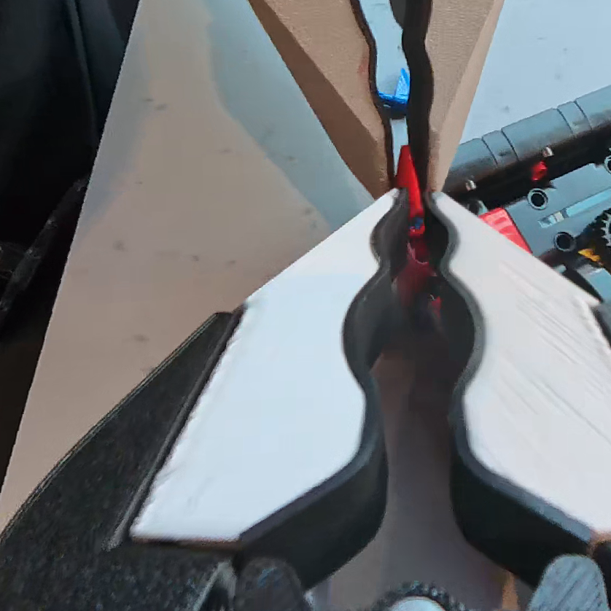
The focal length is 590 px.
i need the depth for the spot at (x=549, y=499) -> 0.065 m.
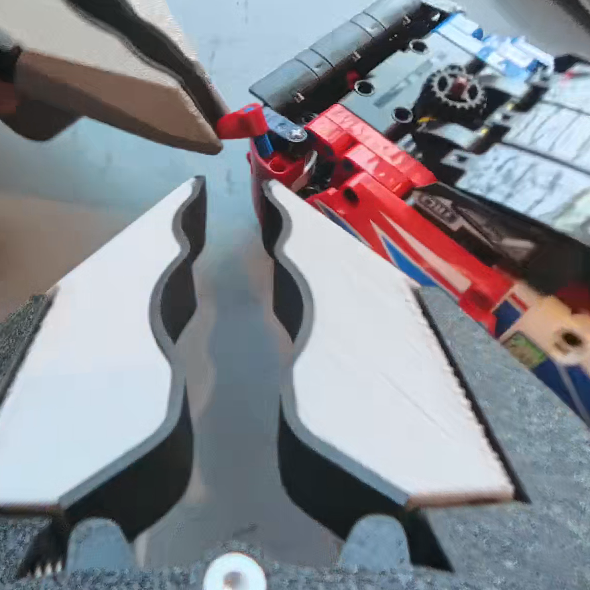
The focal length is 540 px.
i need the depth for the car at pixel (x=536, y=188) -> 0.151 m.
